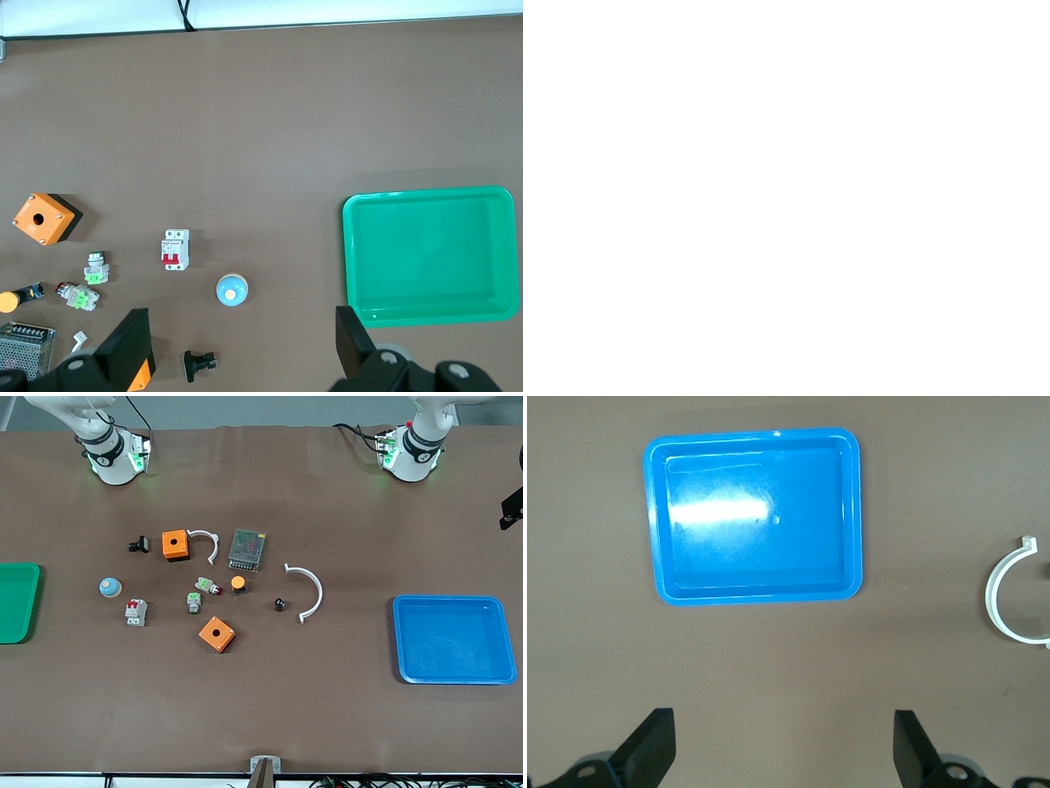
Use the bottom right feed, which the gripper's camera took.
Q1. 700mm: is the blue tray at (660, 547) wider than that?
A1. No

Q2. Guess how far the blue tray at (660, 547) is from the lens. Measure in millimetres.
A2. 596mm

